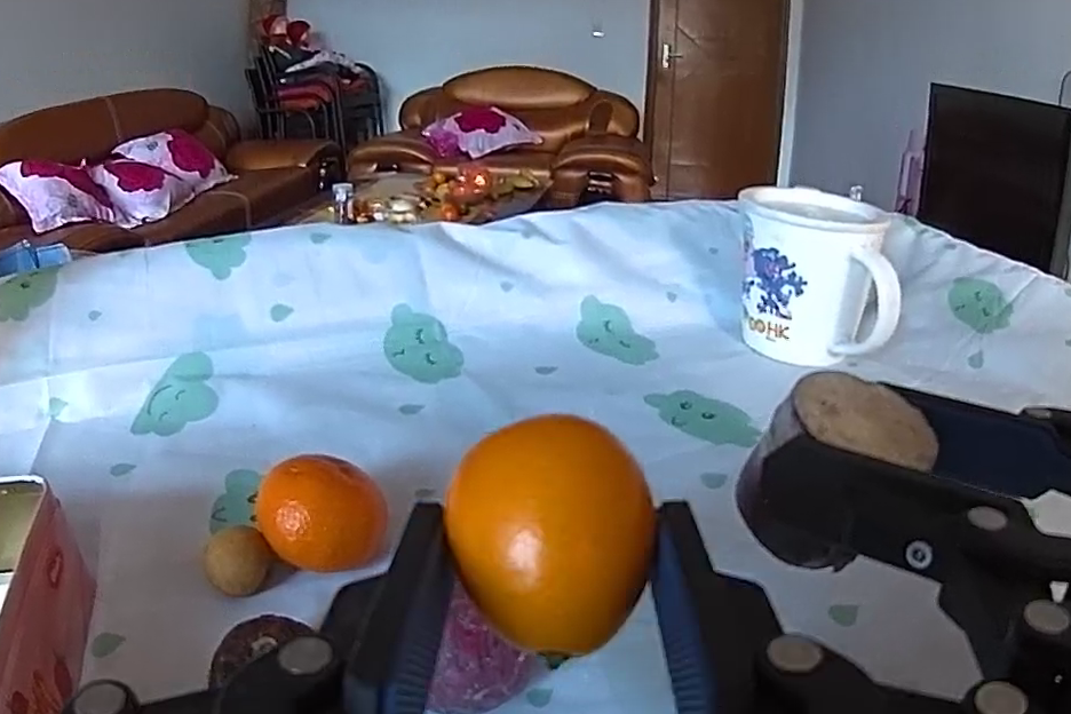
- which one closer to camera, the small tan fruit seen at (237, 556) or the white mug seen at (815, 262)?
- The small tan fruit is in front.
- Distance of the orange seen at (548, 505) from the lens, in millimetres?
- About 101 mm from the camera.
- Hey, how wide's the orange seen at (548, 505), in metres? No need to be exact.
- Probably around 0.03 m.
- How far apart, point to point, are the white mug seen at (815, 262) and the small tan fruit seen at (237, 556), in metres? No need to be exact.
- The distance is about 0.33 m.
